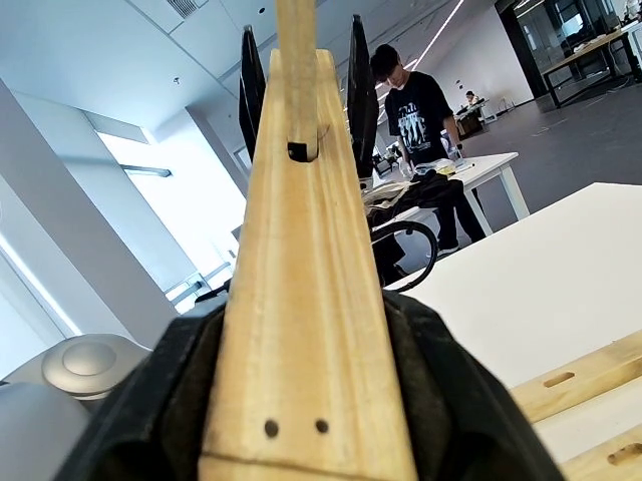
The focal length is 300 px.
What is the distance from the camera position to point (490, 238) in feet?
2.372

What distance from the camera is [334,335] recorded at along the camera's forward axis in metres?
0.075

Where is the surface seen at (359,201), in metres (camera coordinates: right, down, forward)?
(0.014, -0.020, 0.099)

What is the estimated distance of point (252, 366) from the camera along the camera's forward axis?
71mm

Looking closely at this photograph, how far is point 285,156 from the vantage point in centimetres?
10.3

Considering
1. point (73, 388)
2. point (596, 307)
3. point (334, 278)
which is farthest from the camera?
point (596, 307)

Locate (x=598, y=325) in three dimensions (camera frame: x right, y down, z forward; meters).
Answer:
(0.337, 0.072, 0.363)

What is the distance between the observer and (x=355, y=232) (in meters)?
0.091

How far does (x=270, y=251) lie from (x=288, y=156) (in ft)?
0.121

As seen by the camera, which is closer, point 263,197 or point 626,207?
point 263,197

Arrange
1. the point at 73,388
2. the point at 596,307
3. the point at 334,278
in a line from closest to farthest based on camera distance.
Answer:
the point at 334,278, the point at 73,388, the point at 596,307

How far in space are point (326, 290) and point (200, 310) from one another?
0.110 ft

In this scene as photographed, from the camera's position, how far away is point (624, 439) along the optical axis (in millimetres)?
241

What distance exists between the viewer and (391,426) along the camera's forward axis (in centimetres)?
6.6

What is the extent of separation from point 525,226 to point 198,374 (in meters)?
0.792

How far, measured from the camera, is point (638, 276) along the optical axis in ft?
1.289

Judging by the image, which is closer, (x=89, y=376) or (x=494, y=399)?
(x=494, y=399)

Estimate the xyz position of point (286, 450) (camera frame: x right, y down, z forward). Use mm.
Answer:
(-6, 39, 65)

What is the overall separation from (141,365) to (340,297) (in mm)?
47

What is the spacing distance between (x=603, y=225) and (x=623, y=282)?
183 millimetres

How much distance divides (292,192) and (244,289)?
0.038 metres

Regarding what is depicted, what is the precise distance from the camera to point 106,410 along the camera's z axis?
59 mm

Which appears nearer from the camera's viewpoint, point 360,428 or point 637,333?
point 360,428
